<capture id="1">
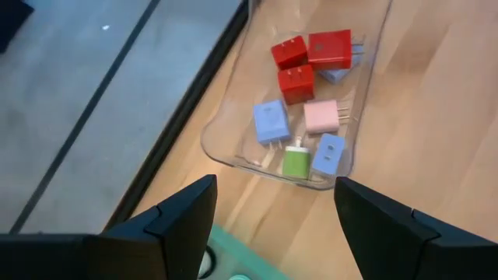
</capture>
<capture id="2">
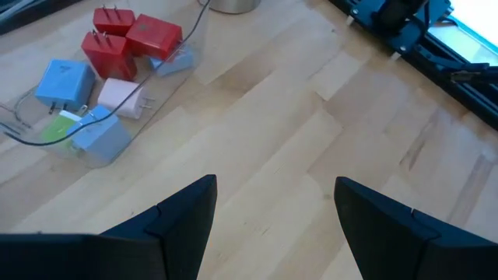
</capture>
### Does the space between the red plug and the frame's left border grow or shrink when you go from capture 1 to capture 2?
shrink

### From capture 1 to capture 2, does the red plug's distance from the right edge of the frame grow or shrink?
grow

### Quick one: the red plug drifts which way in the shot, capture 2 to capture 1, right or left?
right

